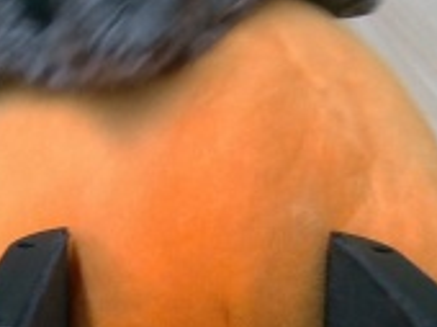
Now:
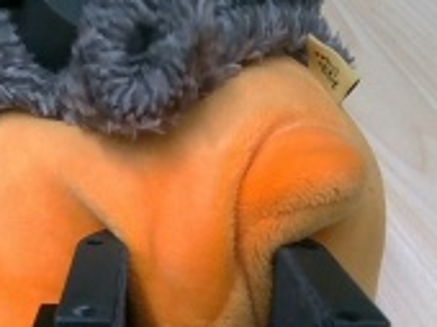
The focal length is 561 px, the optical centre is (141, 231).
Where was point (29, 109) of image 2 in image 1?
moved
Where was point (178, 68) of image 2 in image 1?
moved
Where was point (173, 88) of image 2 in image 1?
moved
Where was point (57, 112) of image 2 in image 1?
moved
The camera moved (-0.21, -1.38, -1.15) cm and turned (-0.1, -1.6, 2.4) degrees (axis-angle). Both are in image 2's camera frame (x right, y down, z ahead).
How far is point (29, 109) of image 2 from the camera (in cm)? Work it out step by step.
In image 1: it moved, so can't triangulate
Depth ≈ 12.2 cm
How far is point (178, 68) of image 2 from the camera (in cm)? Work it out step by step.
In image 1: it moved, so can't triangulate
Depth ≈ 10.1 cm
